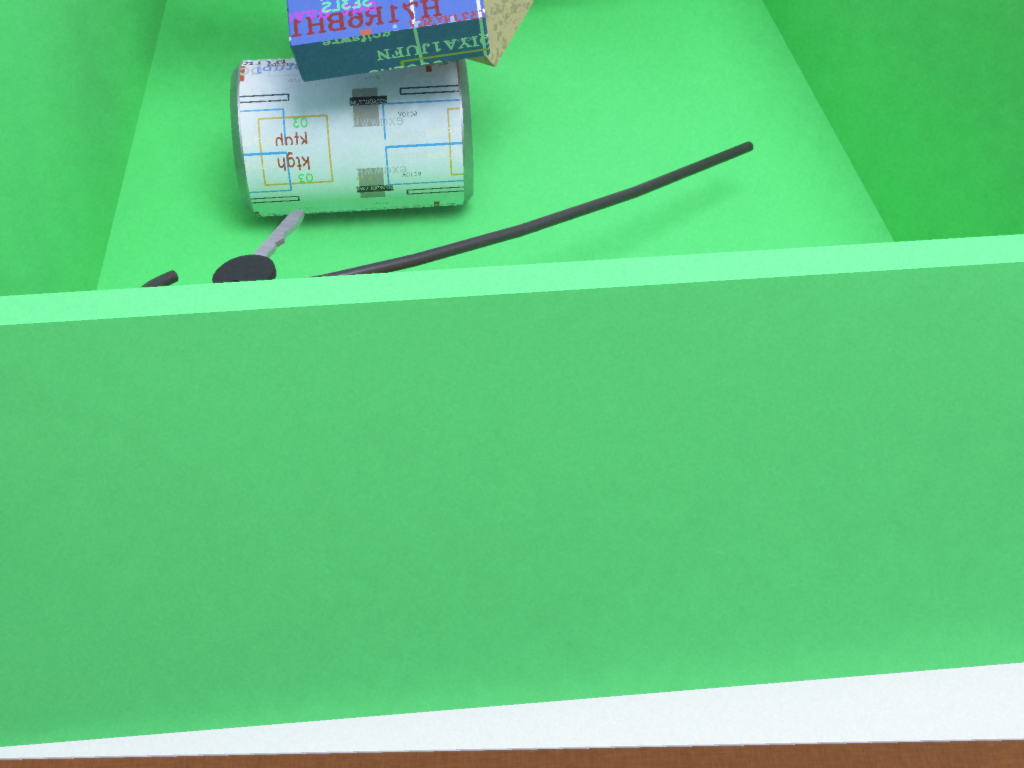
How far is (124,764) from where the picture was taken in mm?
1167

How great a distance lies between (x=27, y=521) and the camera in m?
0.359

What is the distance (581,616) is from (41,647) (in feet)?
0.536

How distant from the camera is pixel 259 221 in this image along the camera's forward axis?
64.7cm

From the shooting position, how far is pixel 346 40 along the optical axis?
1.784ft

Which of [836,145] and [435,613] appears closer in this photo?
[435,613]

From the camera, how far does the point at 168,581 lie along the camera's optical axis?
380mm

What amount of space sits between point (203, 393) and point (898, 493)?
0.657 feet

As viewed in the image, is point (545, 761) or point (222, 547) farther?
point (545, 761)

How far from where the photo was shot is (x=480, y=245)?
0.541 m

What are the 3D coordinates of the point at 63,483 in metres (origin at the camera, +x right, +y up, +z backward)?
(-0.120, -0.027, -0.351)

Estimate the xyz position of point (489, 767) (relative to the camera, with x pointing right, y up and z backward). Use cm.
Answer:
(-2.0, -33.9, -116.2)

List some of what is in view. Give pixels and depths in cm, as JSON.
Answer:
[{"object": "can", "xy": [351, 138], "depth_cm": 60.2}]

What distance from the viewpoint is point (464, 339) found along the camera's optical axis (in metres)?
0.332

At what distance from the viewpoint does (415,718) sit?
43.1 centimetres

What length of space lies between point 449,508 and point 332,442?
0.136 feet

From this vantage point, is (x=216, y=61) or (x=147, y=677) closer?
(x=147, y=677)

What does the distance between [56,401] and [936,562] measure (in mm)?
263
